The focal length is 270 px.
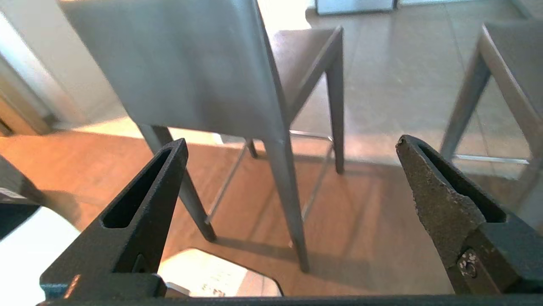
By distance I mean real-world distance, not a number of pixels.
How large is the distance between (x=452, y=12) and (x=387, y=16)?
1.375 feet

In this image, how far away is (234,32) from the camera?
0.34 metres

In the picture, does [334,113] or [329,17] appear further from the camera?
[329,17]

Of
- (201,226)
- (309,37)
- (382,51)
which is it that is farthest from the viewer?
(382,51)

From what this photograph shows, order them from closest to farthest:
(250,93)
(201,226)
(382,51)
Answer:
(250,93)
(201,226)
(382,51)

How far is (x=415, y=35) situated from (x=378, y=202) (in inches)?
53.43

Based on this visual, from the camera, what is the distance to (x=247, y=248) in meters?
0.91

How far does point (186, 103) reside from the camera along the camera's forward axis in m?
0.48

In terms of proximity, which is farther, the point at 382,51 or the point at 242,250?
the point at 382,51

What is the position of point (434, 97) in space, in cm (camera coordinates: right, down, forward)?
(75.0, -27.3, 128.3)

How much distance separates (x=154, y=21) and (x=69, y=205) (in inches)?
46.32

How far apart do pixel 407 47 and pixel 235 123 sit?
62.72 inches

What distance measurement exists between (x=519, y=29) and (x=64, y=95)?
1976 millimetres

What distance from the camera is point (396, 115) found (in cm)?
124.6

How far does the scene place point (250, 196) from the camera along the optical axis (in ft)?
3.47

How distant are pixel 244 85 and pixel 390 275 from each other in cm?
69.1

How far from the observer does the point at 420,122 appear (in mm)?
1185

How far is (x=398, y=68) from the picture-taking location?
1518 mm

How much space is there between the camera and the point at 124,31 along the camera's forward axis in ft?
1.35

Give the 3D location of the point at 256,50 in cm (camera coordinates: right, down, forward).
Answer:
(-2.4, -13.5, 35.3)

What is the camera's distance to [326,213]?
3.131 ft

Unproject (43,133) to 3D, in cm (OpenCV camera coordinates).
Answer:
(-141.4, -13.3, 163.4)

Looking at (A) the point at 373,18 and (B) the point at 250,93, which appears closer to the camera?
(B) the point at 250,93
